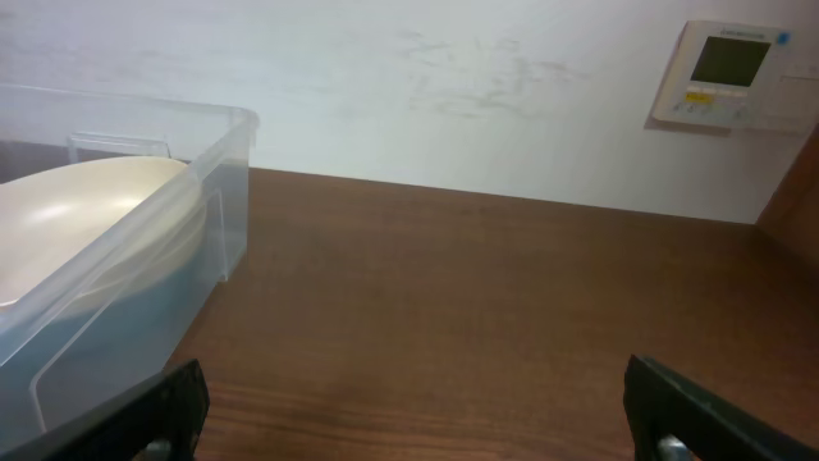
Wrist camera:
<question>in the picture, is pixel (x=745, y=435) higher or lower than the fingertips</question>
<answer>lower</answer>
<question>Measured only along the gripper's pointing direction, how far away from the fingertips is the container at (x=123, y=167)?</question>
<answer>0.298 m</answer>
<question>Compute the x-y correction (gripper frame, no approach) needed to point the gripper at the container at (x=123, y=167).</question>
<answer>0.264 m to the left, 0.035 m down</answer>
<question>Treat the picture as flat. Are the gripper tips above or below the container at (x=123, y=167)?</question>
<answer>below</answer>
